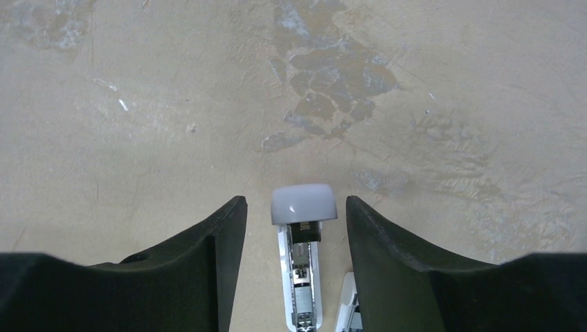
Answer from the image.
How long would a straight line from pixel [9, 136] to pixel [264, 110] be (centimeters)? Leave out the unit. 18.5
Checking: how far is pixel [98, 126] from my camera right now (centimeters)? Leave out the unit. 21.9
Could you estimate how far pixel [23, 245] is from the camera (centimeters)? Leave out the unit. 22.6
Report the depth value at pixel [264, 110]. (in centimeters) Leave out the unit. 22.7
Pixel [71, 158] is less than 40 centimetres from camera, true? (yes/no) Yes.
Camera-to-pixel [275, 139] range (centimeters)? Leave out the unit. 23.1
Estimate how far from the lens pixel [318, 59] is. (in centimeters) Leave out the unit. 22.6
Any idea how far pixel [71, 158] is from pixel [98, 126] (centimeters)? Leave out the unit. 3.2
